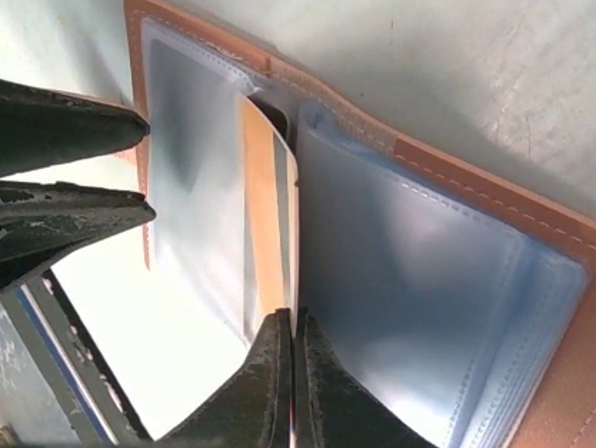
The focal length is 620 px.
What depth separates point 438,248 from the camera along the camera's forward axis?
0.125 m

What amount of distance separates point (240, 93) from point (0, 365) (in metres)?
0.516

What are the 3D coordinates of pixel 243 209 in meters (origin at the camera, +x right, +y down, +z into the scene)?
(-0.015, -0.004, 0.171)

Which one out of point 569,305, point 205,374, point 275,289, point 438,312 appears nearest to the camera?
point 569,305

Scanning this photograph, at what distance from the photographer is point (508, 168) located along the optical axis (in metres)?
0.113

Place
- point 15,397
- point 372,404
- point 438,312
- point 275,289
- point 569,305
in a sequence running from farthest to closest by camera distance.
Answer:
point 15,397, point 275,289, point 438,312, point 569,305, point 372,404

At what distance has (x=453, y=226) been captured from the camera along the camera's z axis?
12.0 centimetres

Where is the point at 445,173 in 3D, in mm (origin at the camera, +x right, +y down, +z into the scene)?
(29, -10, 121)

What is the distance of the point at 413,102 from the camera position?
0.407 feet

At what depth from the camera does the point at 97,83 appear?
8.73 inches

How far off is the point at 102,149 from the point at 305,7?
0.286 ft

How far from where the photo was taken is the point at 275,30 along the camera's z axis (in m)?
0.146

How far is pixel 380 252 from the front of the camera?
137 mm

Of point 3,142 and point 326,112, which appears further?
point 3,142

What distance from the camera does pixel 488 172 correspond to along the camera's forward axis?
0.384 ft

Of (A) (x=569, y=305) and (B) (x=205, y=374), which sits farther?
(B) (x=205, y=374)

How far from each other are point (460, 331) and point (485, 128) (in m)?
0.042

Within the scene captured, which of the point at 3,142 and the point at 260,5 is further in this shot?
the point at 3,142

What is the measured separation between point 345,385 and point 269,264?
0.075 meters

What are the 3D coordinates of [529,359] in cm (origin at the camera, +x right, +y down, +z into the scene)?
(4.6, 2.7, 12.0)

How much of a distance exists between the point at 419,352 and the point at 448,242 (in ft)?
0.099

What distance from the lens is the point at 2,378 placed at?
0.589 metres

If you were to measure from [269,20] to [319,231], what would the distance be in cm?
5.0
